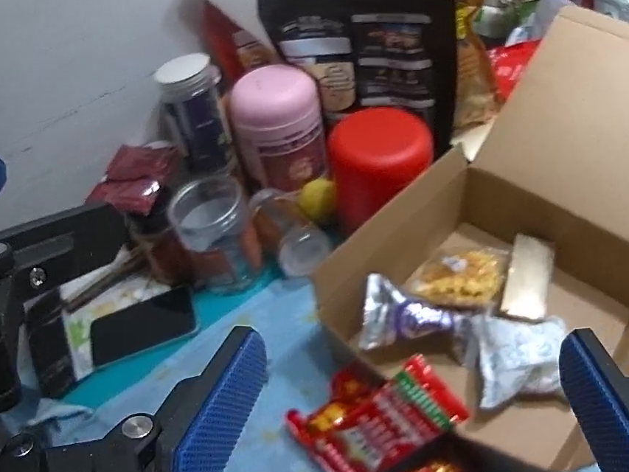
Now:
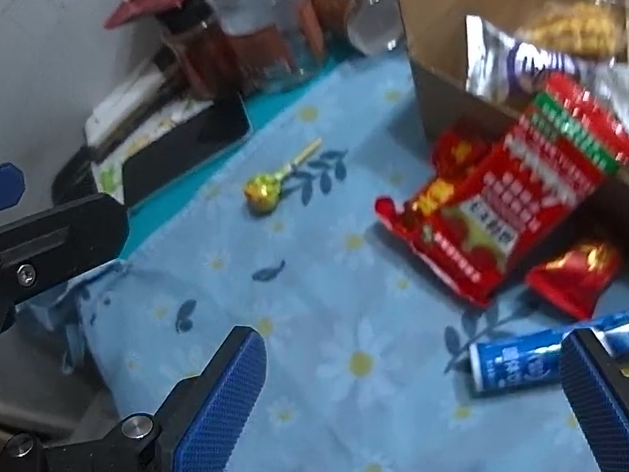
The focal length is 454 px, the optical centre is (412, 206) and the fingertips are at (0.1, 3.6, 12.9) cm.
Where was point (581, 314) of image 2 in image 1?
out of view
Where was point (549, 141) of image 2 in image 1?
[404, 403]
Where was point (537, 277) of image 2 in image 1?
out of view
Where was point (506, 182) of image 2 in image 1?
[375, 422]
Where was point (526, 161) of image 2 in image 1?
[387, 413]
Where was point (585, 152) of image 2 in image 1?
[428, 414]
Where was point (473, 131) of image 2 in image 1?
[362, 373]
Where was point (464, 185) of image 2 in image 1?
[351, 413]
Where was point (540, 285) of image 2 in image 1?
out of view
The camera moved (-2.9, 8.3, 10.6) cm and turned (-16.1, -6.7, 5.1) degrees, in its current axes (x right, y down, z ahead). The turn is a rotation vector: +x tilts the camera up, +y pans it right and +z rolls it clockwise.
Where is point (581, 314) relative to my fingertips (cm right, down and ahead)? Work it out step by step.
Same point in image 1: out of view, so can't triangulate
Depth by eye ≈ 25.3 cm
Right of the camera ≈ 10.1 cm
Down from the camera ≈ 6.5 cm
Offset = (right, down, depth) − fingertips = (10.1, 6.5, 25.3) − (0.1, 3.6, 12.9) = (10.0, 2.9, 12.4) cm
Would the fingertips close on that exact spot? no
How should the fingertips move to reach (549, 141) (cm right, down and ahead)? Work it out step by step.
Same point in image 1: (404, 403)
Lens distortion: too large to triangulate
Depth by eye ≈ 22.0 cm
Right of the camera ≈ 6.9 cm
Down from the camera ≈ -3.3 cm
Offset = (right, down, depth) − fingertips = (6.9, -3.3, 22.0) − (0.1, 3.6, 12.9) = (6.8, -6.9, 9.1) cm
Would the fingertips close on that exact spot? no
